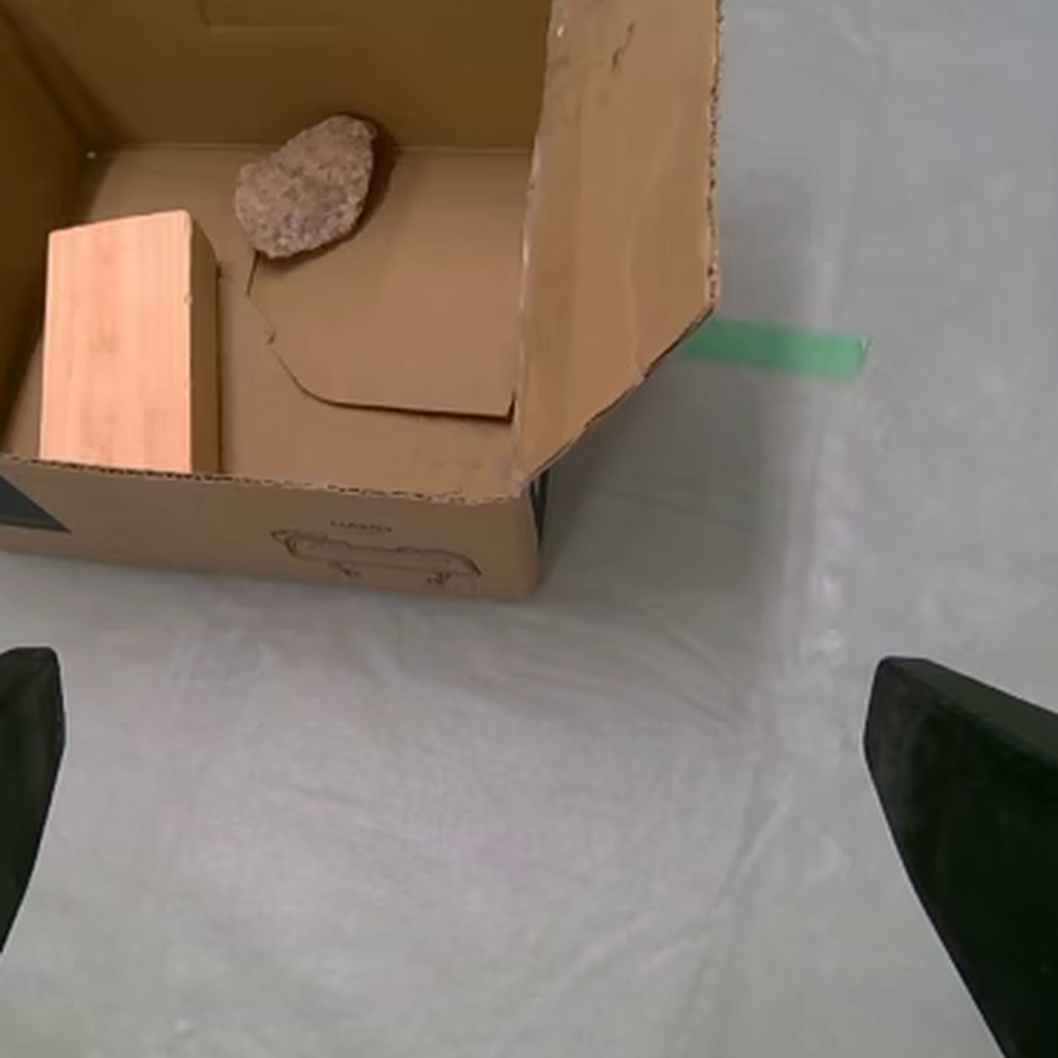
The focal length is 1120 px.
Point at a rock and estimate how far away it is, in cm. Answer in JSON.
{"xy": [303, 196], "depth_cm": 44.9}
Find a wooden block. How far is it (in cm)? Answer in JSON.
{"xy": [130, 283], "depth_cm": 42.3}
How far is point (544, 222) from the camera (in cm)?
32.3
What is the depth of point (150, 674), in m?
0.409
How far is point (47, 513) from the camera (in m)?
0.382
